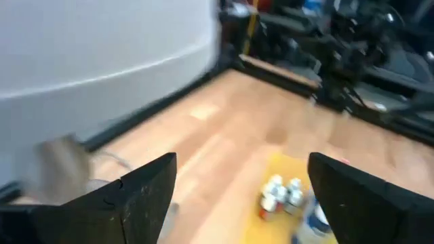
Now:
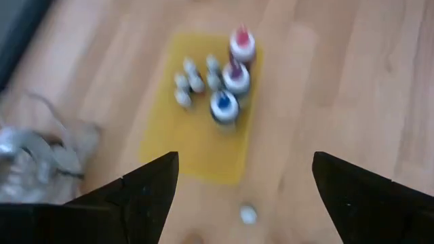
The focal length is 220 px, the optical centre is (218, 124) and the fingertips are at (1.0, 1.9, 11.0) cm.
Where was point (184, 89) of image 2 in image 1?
[274, 197]
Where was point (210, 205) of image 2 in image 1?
out of view
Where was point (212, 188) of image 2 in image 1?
out of view
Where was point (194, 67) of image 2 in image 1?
[281, 184]
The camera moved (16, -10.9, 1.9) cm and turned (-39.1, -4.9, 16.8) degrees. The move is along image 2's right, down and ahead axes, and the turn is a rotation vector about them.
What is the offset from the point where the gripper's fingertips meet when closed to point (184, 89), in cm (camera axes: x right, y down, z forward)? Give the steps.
Same point in image 1: (274, 197)
Lens distortion: small
With the camera's turn undone = (274, 197) rotated by (39.1, 4.9, -16.8) degrees = (294, 18)
Shift in x = 294 − 184 = 110 px
Pixels from centre = 294 − 218 = 76 px
Depth = (focal length × move right − pixels from centre × move ahead) / shift = (220 × 16 − 76 × 1.9) / 110 = (3520 − 144.4) / 110 = 3375.6 / 110 = 30.7 cm
Right of the camera ≈ -4.9 cm
Down from the camera ≈ -4.9 cm
Offset = (right, down, depth) − fingertips = (-4.9, -4.9, 30.7) − (1.0, 1.9, 11.0) = (-5.9, -6.8, 19.7) cm
Is that point where the fingertips would close? no
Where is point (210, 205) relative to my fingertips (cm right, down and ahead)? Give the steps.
Same point in image 1: out of view, so can't triangulate
Estimated depth ≈ 30.4 cm
Right of the camera = (x − centre x) × depth / focal length = (210 − 218) × 30.4 / 220 = -1.1 cm
Down from the camera = (y − centre y) × depth / focal length = (205 − 124) × 30.4 / 220 = 11.2 cm
Offset = (right, down, depth) − fingertips = (-1.1, 11.2, 30.4) − (1.0, 1.9, 11.0) = (-2.1, 9.3, 19.4) cm
Is that point where the fingertips would close? no
